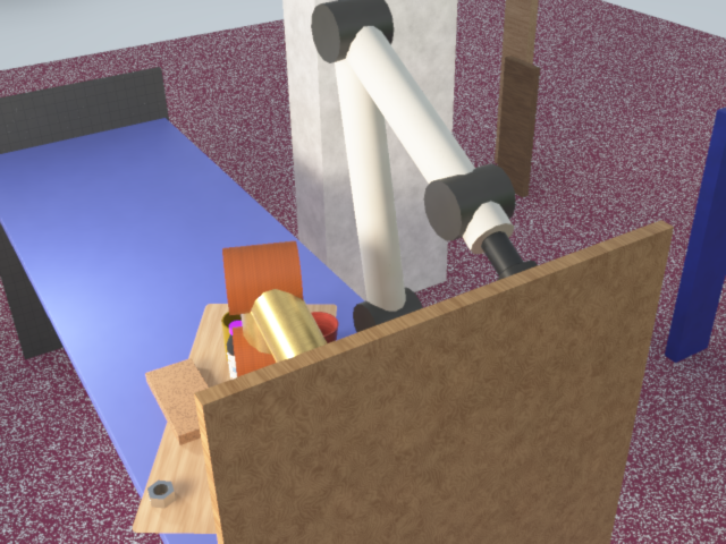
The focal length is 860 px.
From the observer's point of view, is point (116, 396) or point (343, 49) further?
point (116, 396)

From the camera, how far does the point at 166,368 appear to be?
1608 mm

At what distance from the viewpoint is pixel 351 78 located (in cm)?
135.6

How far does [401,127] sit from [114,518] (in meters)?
1.497

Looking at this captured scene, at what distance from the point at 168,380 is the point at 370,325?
392 mm

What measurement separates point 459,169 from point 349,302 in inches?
25.48

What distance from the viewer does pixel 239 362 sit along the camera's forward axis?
54.42 inches

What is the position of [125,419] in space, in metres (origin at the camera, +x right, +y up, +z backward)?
(-0.422, -0.263, -1.524)

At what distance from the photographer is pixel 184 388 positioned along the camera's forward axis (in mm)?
1560

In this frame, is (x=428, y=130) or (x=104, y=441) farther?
(x=104, y=441)

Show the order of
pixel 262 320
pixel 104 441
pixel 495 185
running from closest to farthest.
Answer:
1. pixel 495 185
2. pixel 262 320
3. pixel 104 441

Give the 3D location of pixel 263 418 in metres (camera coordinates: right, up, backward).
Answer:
(-0.095, -0.141, -0.821)

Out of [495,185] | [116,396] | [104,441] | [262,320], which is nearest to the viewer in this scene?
[495,185]

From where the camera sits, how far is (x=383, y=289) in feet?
4.895

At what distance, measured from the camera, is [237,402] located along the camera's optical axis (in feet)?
2.607

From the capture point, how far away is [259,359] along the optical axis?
1386 millimetres

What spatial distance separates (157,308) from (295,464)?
3.340ft

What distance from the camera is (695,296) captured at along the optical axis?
264.6 centimetres

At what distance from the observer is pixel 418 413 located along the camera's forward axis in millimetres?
940

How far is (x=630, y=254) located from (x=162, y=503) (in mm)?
807

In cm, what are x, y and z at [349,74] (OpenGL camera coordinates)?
(-2.1, 31.2, -135.4)

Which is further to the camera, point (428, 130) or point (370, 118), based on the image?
point (370, 118)

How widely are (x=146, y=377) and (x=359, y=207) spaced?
0.521 metres
